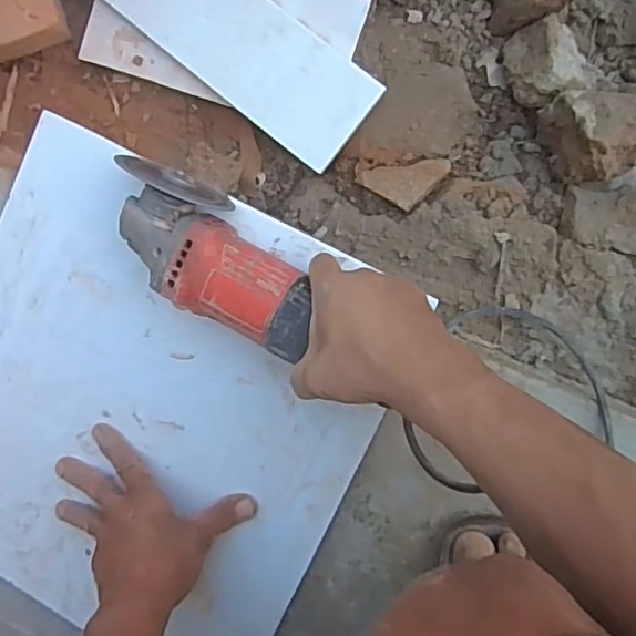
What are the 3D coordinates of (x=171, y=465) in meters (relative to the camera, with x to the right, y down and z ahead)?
(-0.125, 0.121, 0.551)

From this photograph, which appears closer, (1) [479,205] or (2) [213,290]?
(2) [213,290]

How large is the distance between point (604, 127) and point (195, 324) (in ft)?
1.218

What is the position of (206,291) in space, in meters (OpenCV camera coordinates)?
(-0.079, -0.021, 0.444)

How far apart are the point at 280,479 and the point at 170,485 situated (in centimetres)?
9.8

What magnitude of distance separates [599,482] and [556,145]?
0.321 meters

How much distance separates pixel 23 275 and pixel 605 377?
1.626 feet

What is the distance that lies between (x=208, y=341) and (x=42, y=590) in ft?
0.938

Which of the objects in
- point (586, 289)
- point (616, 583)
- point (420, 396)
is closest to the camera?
point (616, 583)

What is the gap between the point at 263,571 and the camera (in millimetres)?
555

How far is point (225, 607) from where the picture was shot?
1.872ft

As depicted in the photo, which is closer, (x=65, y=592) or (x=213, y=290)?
(x=213, y=290)

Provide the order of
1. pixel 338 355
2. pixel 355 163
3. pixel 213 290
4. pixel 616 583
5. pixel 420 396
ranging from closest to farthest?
pixel 616 583 < pixel 420 396 < pixel 338 355 < pixel 213 290 < pixel 355 163

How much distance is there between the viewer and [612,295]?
50.2 cm

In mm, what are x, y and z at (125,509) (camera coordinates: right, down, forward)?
(-148, 143, 504)

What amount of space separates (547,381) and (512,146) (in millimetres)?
213

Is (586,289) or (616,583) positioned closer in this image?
(616,583)

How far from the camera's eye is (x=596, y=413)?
1.578 feet

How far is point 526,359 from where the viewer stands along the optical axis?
52.2cm

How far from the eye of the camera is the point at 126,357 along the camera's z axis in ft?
1.776

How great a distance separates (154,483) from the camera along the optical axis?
52.1cm

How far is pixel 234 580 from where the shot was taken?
56.7cm

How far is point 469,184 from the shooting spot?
531 mm
